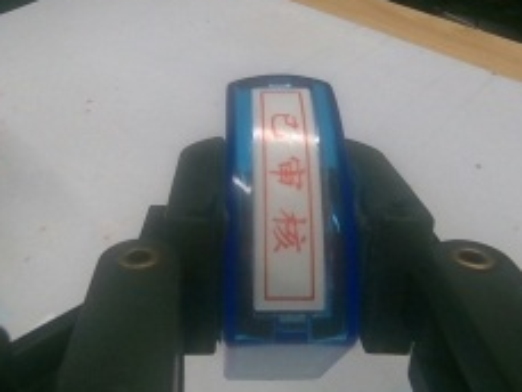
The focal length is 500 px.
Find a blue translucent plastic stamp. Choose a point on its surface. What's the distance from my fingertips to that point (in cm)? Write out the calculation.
Where the fingertips would meet: at (275, 195), depth: about 11.2 cm
Blue translucent plastic stamp: at (292, 235), depth: about 8.4 cm
Forward = object depth - fingertip depth = 8.4 - 11.2 = -2.8 cm
Right of the fingertips: about 0.1 cm
Down from the fingertips: about 0.5 cm
Total distance = sqrt(forward^2 + right^2 + down^2) = sqrt((-2.8)^2 + 0.1^2 + 0.5^2) = 2.8 cm
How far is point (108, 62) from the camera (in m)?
0.403
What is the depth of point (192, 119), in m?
0.343
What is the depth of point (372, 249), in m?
0.076
